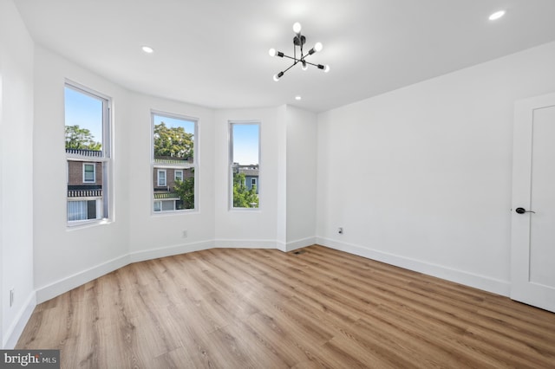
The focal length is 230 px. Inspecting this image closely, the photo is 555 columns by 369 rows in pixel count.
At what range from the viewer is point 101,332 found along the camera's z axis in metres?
2.03

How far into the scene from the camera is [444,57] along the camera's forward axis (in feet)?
8.84

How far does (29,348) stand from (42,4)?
2816 millimetres

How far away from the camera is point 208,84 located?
11.3ft

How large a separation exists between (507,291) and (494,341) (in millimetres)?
1125

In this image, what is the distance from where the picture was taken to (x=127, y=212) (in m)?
3.72

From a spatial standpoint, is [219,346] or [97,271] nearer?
[219,346]

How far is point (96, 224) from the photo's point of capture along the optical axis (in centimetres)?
318

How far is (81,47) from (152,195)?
2.25m

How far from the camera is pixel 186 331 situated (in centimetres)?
206

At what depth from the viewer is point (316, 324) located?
2164mm

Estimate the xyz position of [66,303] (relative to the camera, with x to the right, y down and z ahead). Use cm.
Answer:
(-231, 130, 250)

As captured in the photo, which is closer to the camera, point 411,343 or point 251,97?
point 411,343

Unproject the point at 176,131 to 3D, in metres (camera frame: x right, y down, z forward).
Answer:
(-1.91, -1.01, 4.32)

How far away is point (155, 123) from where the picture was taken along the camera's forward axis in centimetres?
409

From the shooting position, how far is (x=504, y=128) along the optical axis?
2.72 meters

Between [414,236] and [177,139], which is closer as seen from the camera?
[414,236]

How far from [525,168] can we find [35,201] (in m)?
5.38

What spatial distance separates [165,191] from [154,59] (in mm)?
2259

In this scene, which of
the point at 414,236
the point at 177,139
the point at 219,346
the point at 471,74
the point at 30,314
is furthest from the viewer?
the point at 177,139

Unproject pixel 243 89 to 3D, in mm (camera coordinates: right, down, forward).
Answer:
(-549, -1521, 3656)

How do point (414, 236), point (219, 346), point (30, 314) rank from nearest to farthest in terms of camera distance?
point (219, 346) → point (30, 314) → point (414, 236)

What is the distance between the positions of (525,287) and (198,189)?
4.83m
